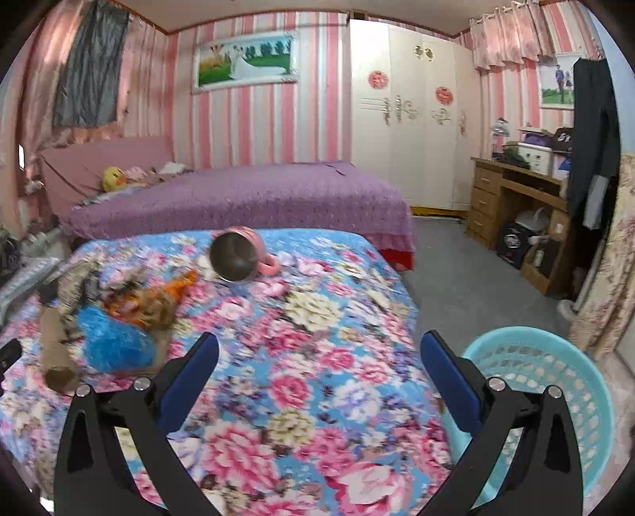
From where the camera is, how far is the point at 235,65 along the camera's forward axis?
214.9cm

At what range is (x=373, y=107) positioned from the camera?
199.8 cm

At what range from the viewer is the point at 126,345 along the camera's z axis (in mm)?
161

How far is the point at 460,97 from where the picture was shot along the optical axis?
192.1 cm

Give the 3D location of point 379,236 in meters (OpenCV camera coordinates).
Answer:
(0.274, -0.096, 1.054)

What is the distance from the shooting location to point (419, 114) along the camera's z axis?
6.647 ft

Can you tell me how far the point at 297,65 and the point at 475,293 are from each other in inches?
115.11

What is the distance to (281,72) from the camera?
7.403 feet

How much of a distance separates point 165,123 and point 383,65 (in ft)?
8.786

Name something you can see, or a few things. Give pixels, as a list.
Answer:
- teal basket [555,374]

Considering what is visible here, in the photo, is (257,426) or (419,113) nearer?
(257,426)

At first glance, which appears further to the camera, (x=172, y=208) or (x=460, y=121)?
(x=460, y=121)

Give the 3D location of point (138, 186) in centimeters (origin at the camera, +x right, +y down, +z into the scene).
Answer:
(-150.1, -60.7, 158.8)

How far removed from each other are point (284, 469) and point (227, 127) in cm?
313.6

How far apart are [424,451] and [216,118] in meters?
3.238

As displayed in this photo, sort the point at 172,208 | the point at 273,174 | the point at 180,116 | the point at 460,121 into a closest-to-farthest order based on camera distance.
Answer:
1. the point at 172,208
2. the point at 273,174
3. the point at 460,121
4. the point at 180,116

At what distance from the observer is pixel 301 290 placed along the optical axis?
0.312m

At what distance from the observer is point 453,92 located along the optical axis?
6.226 feet
